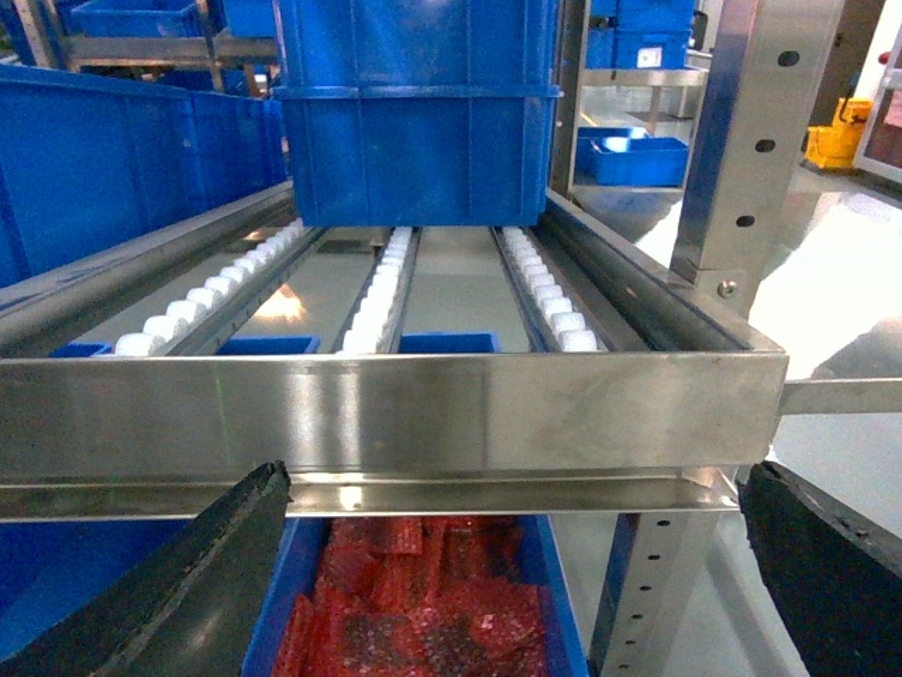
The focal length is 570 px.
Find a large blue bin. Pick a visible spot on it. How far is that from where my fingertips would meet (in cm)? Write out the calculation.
Where the fingertips would meet: at (511, 478), depth ≈ 10.1 cm
Large blue bin: at (336, 43), depth ≈ 65.7 cm
Forward = object depth - fingertip depth = 65.7 - 10.1 = 55.6 cm
Right of the fingertips ≈ -15.5 cm
Down from the fingertips ≈ -38.1 cm
Straight-line distance = √(forward² + right² + down²) = √(55.6² + (-15.5)² + (-38.1)²) = 69.2 cm
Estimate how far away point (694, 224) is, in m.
0.399
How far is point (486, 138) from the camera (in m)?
0.689
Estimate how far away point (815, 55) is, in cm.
32.7
